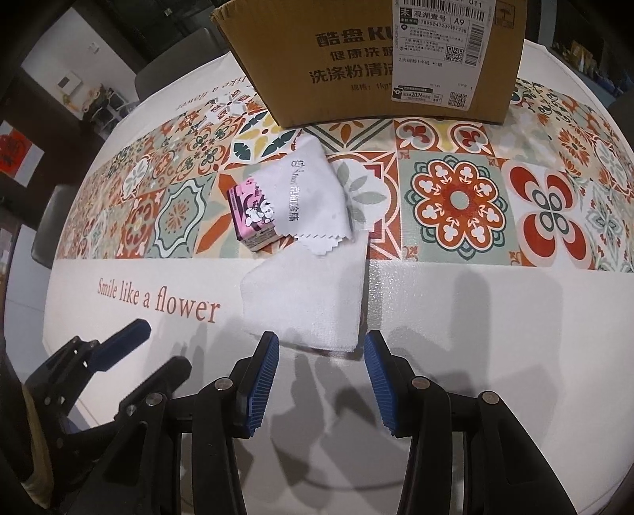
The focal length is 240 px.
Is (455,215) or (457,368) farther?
(455,215)

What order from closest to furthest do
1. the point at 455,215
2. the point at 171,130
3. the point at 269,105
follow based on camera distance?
the point at 455,215, the point at 269,105, the point at 171,130

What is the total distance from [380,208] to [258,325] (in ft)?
0.389

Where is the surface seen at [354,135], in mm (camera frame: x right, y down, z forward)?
(30, -125, 196)

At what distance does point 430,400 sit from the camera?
0.218ft

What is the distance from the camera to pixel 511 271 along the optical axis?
5.15 inches

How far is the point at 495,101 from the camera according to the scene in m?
0.134

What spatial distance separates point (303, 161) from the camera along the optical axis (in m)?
0.164

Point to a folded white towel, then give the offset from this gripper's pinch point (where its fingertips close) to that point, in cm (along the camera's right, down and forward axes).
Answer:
[309, 293], offset (-0.8, -2.4, 1.9)

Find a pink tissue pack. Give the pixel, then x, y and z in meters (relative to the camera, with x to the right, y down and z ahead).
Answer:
[254, 218], at (-0.046, -0.038, 0.162)

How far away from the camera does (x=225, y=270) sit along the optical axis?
19.2 cm

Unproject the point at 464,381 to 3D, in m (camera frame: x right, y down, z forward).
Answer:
(0.090, 0.068, 0.123)

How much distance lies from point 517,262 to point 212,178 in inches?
11.40

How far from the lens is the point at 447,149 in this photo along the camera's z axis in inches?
6.62

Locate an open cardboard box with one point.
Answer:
(380, 60)

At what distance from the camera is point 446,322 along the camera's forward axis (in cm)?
13.7

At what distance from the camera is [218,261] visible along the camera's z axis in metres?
0.197

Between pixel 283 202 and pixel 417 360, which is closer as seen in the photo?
pixel 417 360

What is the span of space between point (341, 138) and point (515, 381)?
0.240m

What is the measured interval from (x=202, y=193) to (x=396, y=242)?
199mm
